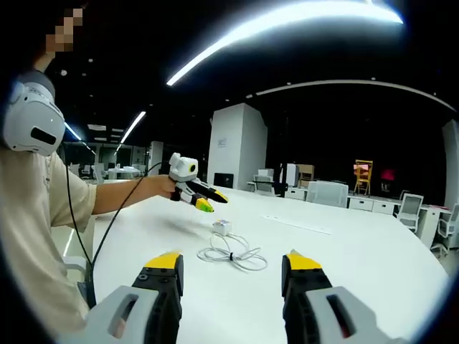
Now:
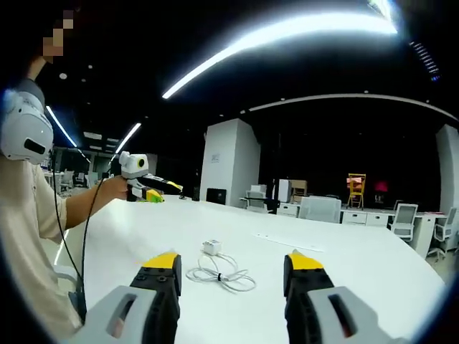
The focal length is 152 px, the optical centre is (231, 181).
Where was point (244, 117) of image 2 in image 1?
[251, 101]
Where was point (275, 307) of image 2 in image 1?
hidden
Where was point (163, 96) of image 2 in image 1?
[167, 83]
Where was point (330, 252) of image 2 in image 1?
[338, 235]
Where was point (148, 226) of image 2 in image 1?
[158, 210]
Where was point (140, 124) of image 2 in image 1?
[144, 112]
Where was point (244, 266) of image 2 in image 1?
[256, 245]
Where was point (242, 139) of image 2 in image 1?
[249, 123]
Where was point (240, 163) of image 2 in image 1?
[247, 148]
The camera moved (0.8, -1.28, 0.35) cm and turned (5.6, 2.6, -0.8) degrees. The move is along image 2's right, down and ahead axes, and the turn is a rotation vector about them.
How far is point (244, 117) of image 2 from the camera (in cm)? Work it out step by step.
Same point in image 1: (251, 101)
Lens distortion: too large to triangulate
Depth ≈ 322.4 cm
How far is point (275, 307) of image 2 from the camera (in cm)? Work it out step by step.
Same point in image 1: hidden, so can't triangulate
Depth ≈ 17.2 cm
